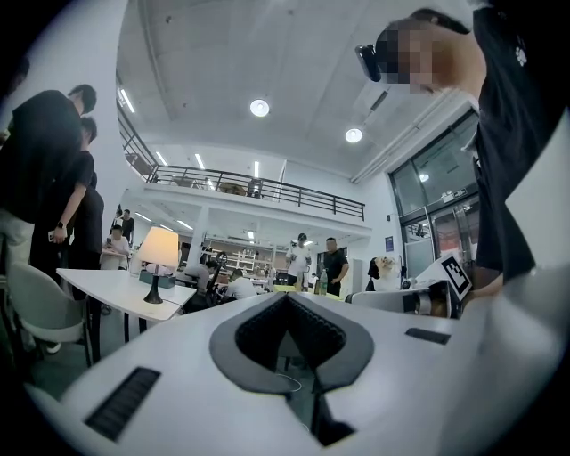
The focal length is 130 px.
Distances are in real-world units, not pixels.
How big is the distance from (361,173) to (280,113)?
11.939 feet

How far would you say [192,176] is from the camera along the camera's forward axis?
151.49 inches

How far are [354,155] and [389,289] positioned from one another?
506.7 centimetres

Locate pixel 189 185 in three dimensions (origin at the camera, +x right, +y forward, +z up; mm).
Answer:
(-3077, 3721, 1365)

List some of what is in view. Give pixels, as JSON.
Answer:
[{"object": "white table", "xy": [108, 288]}, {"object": "lamp", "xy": [158, 250]}]

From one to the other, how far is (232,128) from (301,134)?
8.210 ft

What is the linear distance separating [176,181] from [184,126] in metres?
2.313

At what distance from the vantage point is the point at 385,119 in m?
2.948

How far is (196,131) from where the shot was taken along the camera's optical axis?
383.6cm

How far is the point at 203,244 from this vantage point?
3176mm

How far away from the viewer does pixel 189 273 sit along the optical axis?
171.7 centimetres

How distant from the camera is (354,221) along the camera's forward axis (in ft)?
13.951

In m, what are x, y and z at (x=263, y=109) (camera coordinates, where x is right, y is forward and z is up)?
(-0.573, 2.906, 3.203)

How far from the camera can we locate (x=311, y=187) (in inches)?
182.42

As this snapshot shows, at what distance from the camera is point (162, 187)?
3109 millimetres

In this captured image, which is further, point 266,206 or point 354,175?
point 354,175

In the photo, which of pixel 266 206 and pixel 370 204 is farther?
pixel 370 204

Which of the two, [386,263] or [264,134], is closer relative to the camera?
[386,263]
